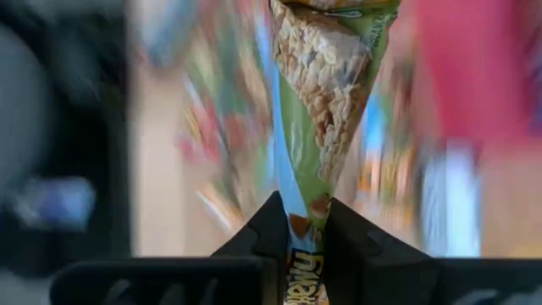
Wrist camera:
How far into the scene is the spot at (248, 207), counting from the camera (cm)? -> 21.9 cm
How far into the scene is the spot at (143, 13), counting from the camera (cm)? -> 26.7 cm
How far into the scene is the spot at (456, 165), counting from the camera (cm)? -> 19.1 cm
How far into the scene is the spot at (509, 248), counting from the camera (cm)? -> 17.9 cm
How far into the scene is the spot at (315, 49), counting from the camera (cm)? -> 6.2 cm
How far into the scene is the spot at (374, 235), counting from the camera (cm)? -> 6.8 cm
